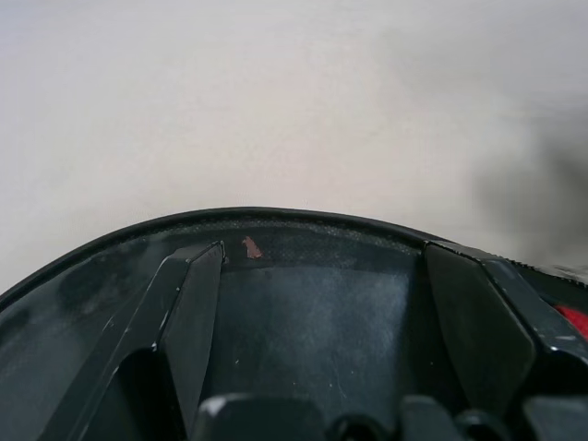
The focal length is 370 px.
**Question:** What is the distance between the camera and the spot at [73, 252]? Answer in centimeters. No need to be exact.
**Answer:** 12

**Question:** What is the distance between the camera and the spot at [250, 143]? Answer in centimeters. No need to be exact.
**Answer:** 16

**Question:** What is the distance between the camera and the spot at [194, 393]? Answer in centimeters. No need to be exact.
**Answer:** 7

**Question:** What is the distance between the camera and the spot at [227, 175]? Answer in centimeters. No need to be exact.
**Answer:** 15

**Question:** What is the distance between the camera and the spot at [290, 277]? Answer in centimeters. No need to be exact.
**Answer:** 11

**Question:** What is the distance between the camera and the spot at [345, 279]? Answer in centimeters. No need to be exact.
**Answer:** 11

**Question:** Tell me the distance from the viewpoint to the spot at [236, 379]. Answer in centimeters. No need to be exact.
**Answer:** 9

